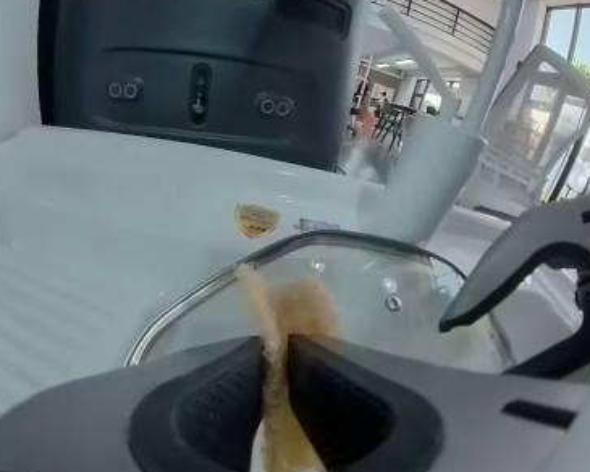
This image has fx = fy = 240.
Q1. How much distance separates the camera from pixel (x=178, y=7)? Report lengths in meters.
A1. 0.225 m

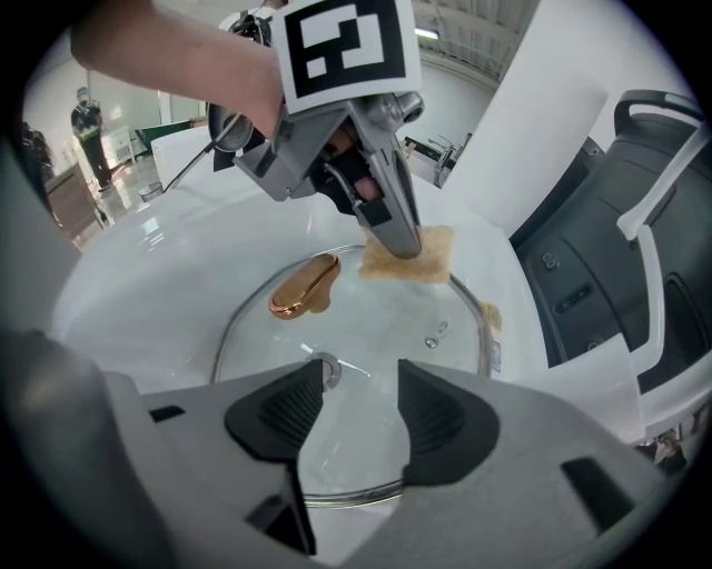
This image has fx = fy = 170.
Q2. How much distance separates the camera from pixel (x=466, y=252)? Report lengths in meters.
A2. 0.267 m

